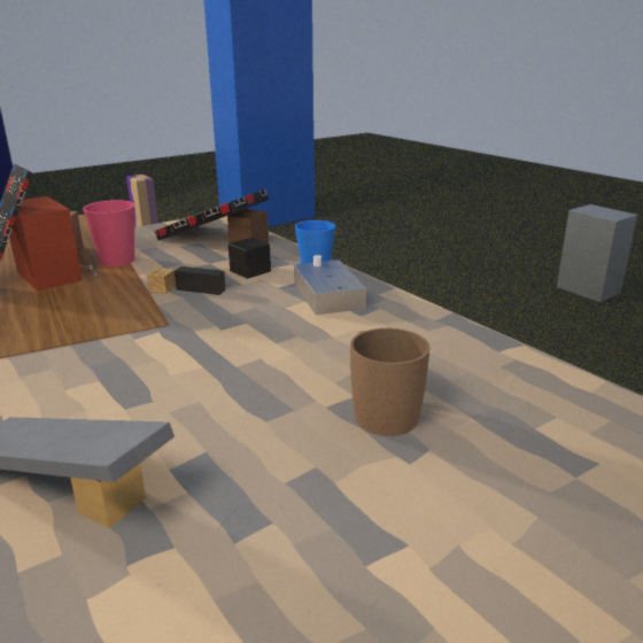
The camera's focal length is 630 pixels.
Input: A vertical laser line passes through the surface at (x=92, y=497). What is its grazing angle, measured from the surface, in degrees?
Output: 0
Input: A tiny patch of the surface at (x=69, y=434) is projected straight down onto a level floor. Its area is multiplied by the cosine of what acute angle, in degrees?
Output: 17
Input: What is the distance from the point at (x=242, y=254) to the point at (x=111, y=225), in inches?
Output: 9.0
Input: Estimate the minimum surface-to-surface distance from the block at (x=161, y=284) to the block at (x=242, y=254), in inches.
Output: 4.1
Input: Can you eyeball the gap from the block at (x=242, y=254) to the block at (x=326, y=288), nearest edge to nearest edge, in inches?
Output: 2.7
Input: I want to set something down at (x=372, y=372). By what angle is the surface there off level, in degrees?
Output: 89
